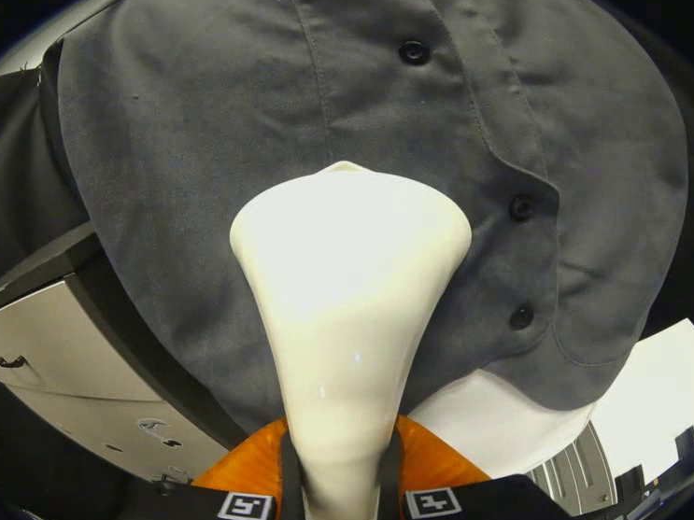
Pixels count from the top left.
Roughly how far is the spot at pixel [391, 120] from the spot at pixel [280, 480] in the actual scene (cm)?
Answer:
About 18.0 cm apart.
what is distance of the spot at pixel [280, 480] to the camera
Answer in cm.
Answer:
Close to 7.4 cm.
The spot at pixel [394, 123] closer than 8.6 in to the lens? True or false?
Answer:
True.
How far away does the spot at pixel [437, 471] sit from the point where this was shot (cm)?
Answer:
I'd estimate 7.6 cm.
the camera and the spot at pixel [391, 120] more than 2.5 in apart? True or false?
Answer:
True.
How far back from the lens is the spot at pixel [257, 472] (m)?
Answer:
It's roughly 0.077 m from the lens.
